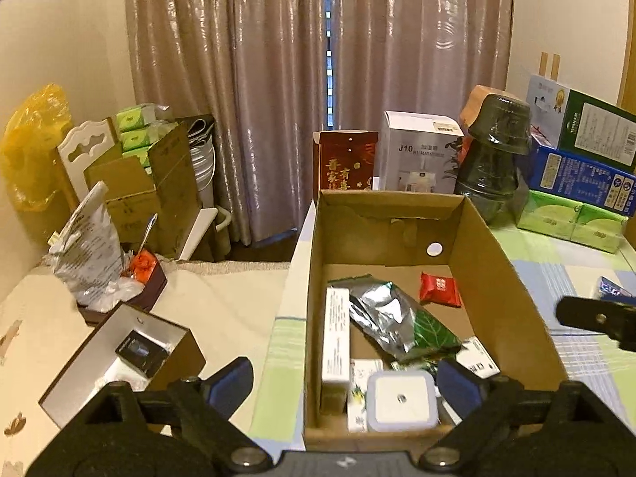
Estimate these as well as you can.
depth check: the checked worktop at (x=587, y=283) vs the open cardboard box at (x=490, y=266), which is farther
checked worktop
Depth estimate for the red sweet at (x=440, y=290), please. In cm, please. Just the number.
44.7
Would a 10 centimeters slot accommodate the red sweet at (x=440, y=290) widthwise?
yes
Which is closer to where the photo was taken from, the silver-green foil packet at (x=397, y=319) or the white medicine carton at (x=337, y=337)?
white medicine carton
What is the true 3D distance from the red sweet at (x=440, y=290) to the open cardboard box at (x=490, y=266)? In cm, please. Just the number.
9.0
